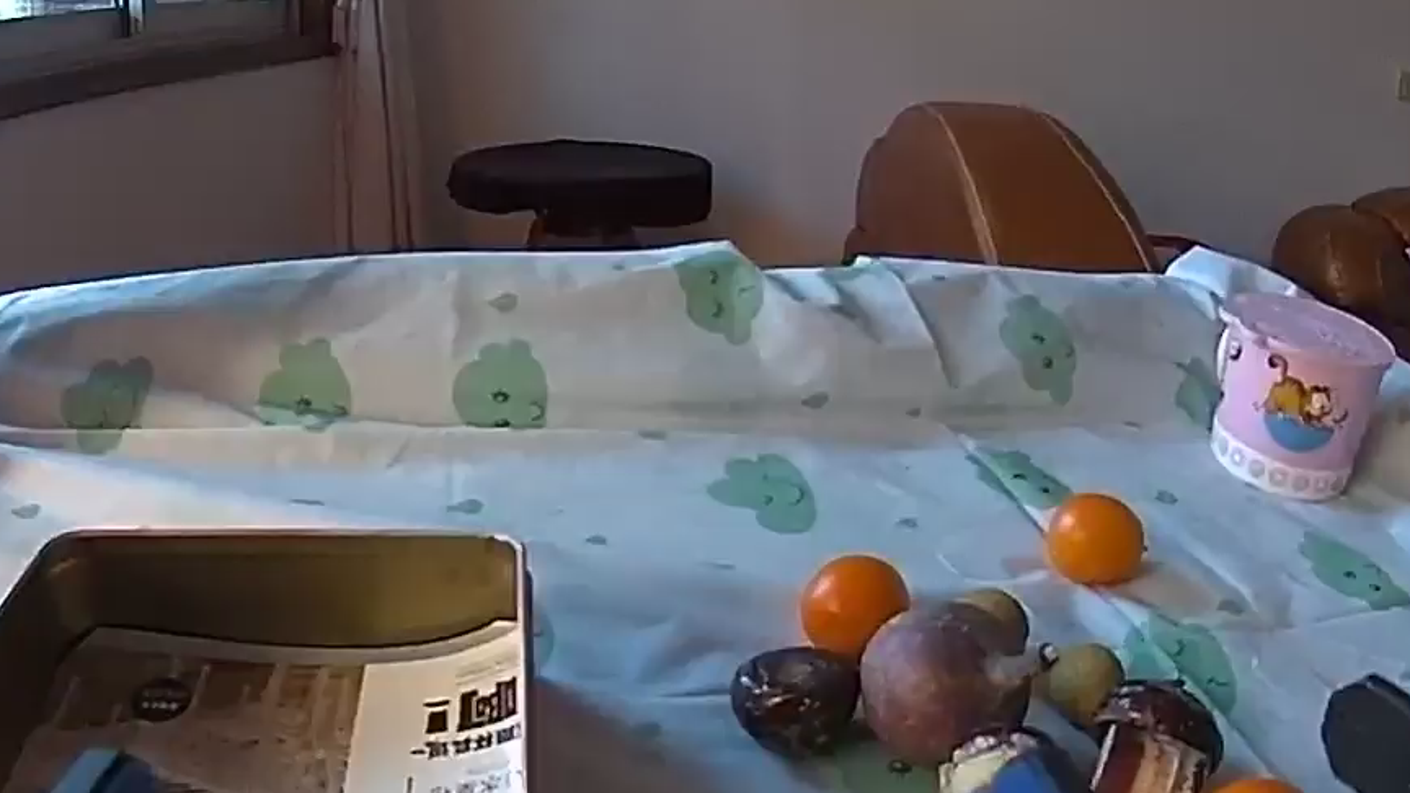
the wrinkled dark fruit at (793,700) - width - 3.5 centimeters
the big round brown fruit at (939,679) depth value - 24.3 centimeters
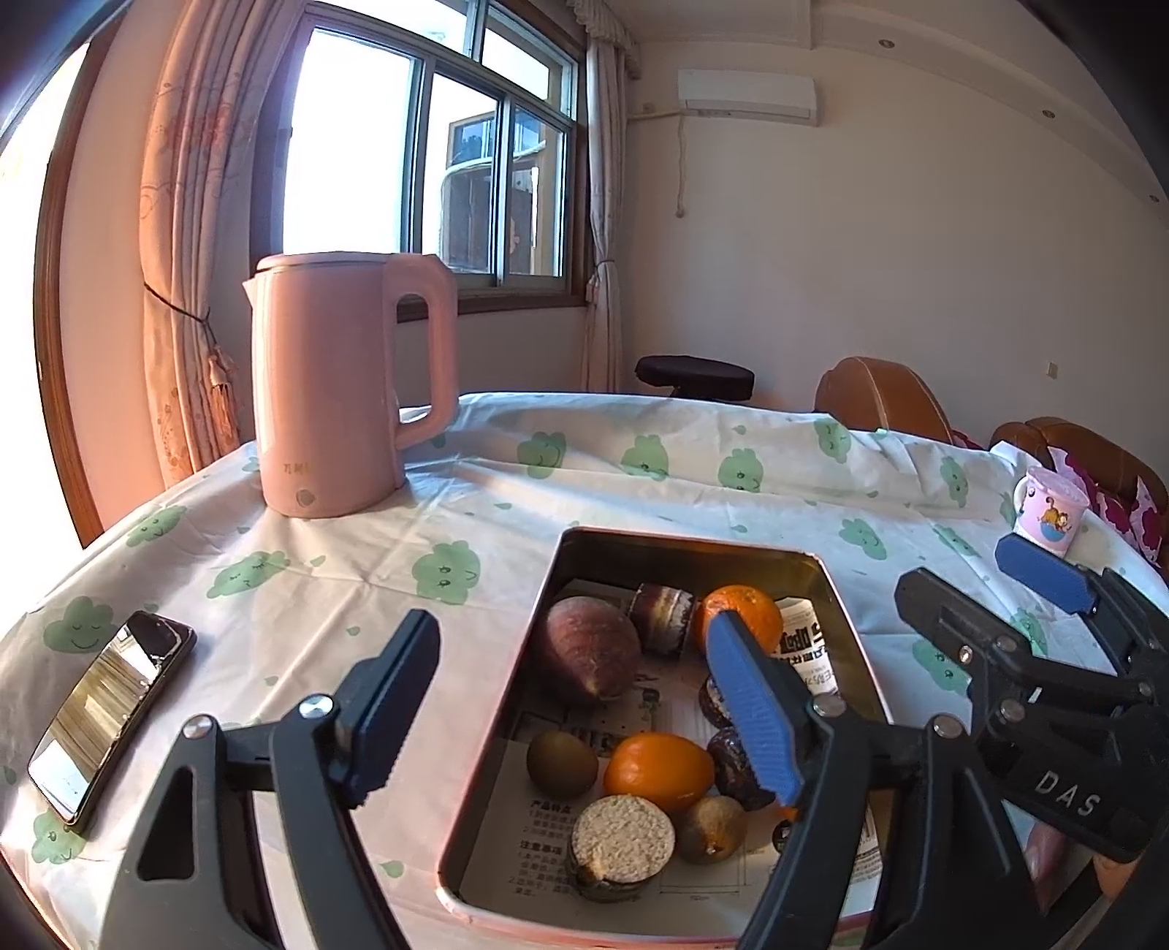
the large reddish-brown fruit at (586,644) - width - 4.1 centimeters
the large reddish-brown fruit at (586,644) depth value - 17.0 centimeters
